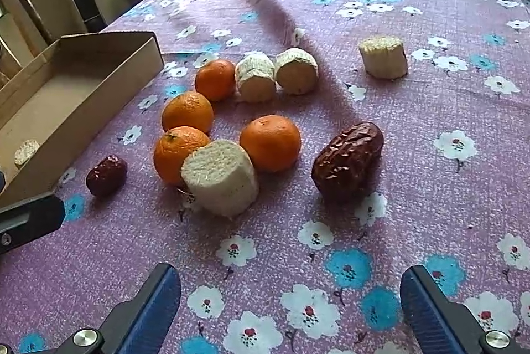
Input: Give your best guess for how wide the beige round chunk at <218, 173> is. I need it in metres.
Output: Best guess: 0.034 m.
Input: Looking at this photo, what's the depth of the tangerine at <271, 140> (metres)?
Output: The depth is 0.181 m.
